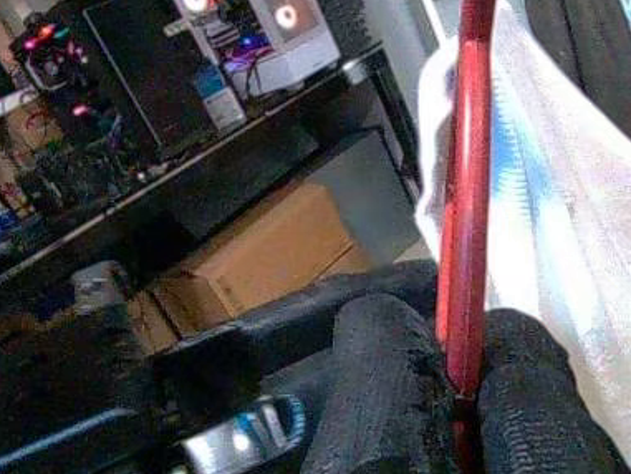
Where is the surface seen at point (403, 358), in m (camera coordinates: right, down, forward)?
(0.010, 0.014, 0.074)

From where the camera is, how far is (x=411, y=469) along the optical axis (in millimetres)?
59

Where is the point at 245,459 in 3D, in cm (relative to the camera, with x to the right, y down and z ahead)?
(-1.3, 4.1, 12.4)

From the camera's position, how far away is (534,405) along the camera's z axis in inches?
2.63

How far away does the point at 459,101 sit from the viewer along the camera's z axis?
80 millimetres

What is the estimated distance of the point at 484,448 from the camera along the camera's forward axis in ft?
0.216

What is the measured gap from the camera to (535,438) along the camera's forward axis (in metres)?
0.062

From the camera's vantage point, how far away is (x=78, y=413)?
0.124 meters

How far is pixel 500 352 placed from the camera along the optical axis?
0.253 ft

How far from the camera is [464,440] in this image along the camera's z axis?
0.071m

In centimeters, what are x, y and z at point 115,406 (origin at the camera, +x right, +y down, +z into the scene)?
(-3.6, 3.1, 12.4)

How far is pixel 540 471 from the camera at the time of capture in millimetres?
59
